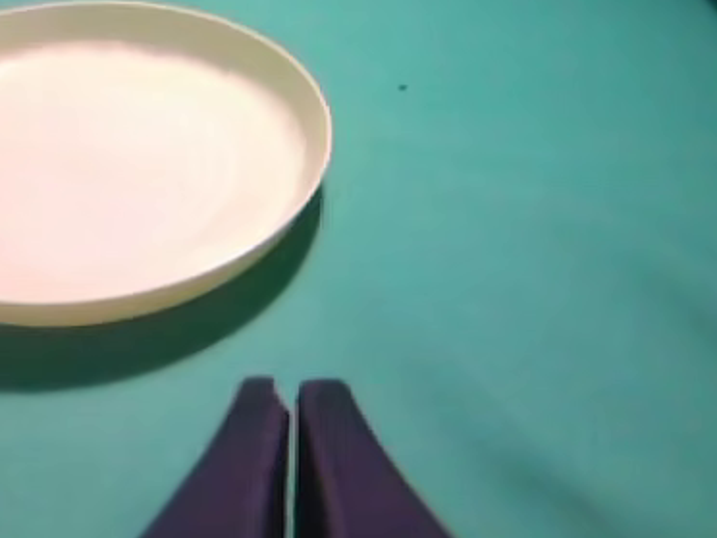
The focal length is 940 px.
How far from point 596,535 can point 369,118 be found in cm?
18.9

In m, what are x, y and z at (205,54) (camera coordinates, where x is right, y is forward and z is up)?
(-0.066, 0.399, 0.092)

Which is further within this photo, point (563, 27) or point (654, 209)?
point (563, 27)

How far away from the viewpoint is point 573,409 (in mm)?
296

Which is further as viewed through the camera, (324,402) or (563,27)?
(563,27)

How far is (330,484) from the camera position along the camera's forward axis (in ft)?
0.299

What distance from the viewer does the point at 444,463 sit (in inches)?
11.01

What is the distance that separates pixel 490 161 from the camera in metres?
0.377

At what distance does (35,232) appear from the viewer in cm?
32.5

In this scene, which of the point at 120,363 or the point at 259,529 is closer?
the point at 259,529

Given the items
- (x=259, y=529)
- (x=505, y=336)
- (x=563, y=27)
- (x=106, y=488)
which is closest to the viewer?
(x=259, y=529)

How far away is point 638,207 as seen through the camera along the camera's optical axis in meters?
0.364

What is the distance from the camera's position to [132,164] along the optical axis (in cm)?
35.4

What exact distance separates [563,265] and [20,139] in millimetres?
209

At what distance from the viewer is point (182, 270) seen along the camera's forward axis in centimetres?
31.8

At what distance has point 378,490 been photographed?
0.090 metres

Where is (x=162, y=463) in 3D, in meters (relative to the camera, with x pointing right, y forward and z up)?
(-0.055, 0.271, -0.054)

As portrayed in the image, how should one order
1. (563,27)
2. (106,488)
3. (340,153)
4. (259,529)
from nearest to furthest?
(259,529)
(106,488)
(340,153)
(563,27)

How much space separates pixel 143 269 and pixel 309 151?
0.077 metres

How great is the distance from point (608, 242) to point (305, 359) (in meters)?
0.123

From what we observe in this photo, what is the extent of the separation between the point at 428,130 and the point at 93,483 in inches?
7.75

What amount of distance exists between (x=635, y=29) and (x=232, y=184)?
223mm

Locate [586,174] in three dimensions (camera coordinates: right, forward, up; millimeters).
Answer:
(89, 375, 37)
